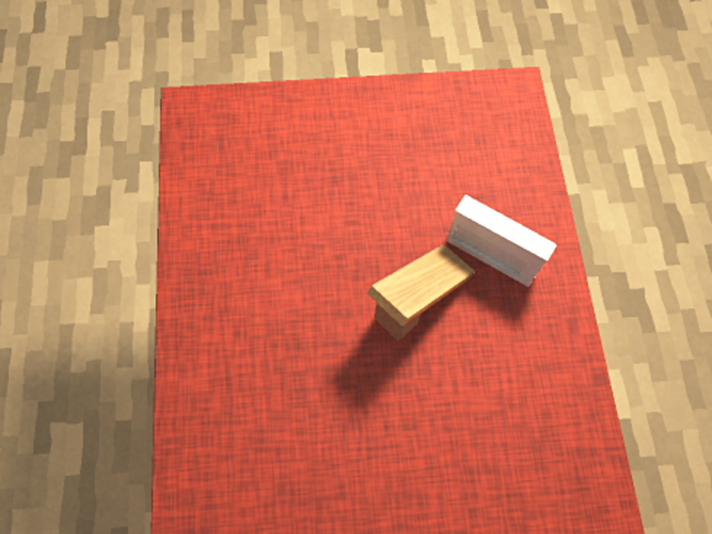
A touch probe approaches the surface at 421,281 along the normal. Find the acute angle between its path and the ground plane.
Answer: 56°
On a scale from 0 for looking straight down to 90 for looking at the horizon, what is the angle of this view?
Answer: 25°
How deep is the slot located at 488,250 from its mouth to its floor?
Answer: 0.006 m
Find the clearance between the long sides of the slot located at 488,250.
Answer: 0.041 m
